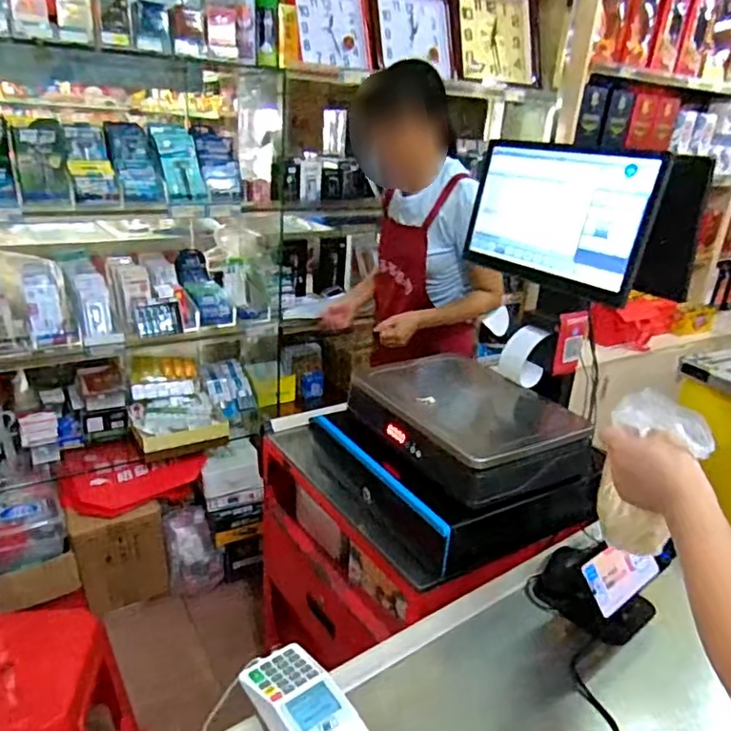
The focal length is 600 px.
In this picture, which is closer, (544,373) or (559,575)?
(559,575)

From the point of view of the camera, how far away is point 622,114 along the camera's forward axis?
2.082 metres

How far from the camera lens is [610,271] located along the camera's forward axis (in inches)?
36.34

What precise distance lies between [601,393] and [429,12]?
1583mm

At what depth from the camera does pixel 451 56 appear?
5.924 feet

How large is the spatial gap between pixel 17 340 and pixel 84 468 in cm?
41.9

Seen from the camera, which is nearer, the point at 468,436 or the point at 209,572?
the point at 468,436

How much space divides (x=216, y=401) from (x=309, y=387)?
0.322m

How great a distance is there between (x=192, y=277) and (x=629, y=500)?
1.419m

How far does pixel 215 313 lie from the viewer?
5.568 ft

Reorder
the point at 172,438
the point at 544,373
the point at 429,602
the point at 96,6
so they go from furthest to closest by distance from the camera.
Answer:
the point at 172,438 > the point at 96,6 > the point at 544,373 > the point at 429,602

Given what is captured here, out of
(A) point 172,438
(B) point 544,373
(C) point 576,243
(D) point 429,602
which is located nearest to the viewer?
(D) point 429,602

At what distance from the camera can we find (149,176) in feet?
4.848

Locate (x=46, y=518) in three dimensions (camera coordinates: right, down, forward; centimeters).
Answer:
(-84.5, 40.6, 155.5)

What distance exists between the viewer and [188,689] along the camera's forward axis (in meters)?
1.458

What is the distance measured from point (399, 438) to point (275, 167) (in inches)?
36.84

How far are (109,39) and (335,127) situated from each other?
80.0 centimetres

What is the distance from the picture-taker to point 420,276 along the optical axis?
1470 millimetres

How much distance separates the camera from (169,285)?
1.605 m

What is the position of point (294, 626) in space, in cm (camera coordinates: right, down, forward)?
(-16.2, 59.2, 133.2)

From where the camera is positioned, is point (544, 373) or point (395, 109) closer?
point (544, 373)

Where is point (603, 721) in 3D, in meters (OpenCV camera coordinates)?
(0.274, 0.411, 0.679)

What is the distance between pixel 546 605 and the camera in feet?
2.785
